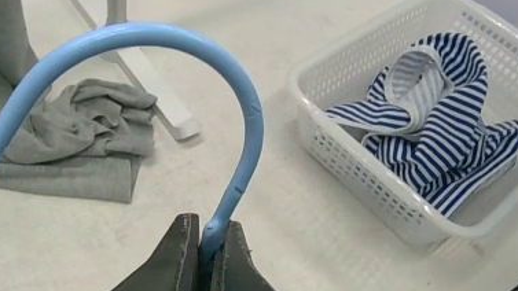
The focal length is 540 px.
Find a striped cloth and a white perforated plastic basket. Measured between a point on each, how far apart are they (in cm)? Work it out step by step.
Striped cloth: at (419, 120), depth ≈ 58.2 cm
White perforated plastic basket: at (334, 78), depth ≈ 66.3 cm
Offset across the image ≈ 9.5 cm
Depth offset = 66.3 − 58.2 = 8.1 cm
Straight-line distance = √(offset across the image² + depth offset²) = √(9.5² + 8.1²) = 12.5 cm
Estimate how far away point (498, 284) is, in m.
0.602
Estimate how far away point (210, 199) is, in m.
0.605
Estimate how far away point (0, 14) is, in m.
0.492
